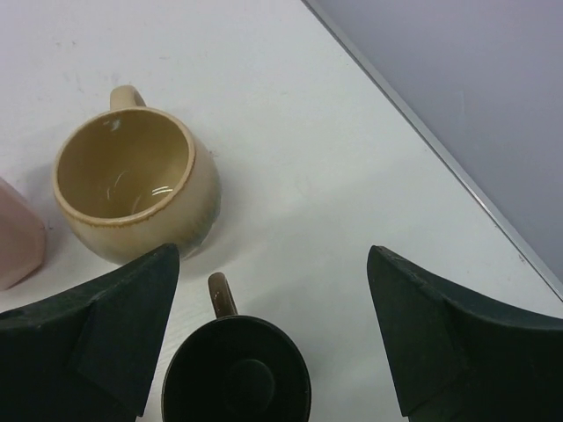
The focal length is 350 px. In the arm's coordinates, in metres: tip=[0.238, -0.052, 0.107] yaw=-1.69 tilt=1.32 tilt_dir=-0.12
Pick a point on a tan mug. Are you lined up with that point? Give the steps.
Tan mug: pixel (137, 186)
Where the gripper would land if lowered straight down: (275, 303)
Offset right in the picture: about -0.109 m
Offset up in the picture: about 0.086 m
Picture right, in the arm's axes = (cos(yaw), sin(yaw)) = (cos(-1.69), sin(-1.69)) = (-0.119, -0.993)
Picture up, in the arm's axes = (-sin(yaw), cos(yaw)) = (0.993, -0.119)
Move = offset right * picture right + offset up * picture up = -0.109 * (-0.119, -0.993) + 0.086 * (0.993, -0.119) = (0.098, 0.098) m
New position = tip + move = (0.238, -0.052) + (0.098, 0.098) = (0.336, 0.046) m
Length of the move = sqrt(0.098^2 + 0.098^2) = 0.139 m
Lined up (within 0.02 m)? 0.139 >= 0.02, so no
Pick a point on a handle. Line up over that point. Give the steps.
Handle: pixel (124, 97)
Where the gripper would land if lowered straight down: (275, 303)
Offset right in the picture: about -0.103 m
Offset up in the picture: about 0.122 m
Picture right, in the arm's axes = (cos(yaw), sin(yaw)) = (cos(-1.69), sin(-1.69)) = (-0.119, -0.993)
Picture up, in the arm's axes = (-sin(yaw), cos(yaw)) = (0.993, -0.119)
Move = offset right * picture right + offset up * picture up = -0.103 * (-0.119, -0.993) + 0.122 * (0.993, -0.119) = (0.133, 0.088) m
New position = tip + move = (0.238, -0.052) + (0.133, 0.088) = (0.371, 0.036) m
Length of the move = sqrt(0.133^2 + 0.088^2) = 0.159 m
Lined up to begin with (within 0.02 m)? 0.159 >= 0.02, so no
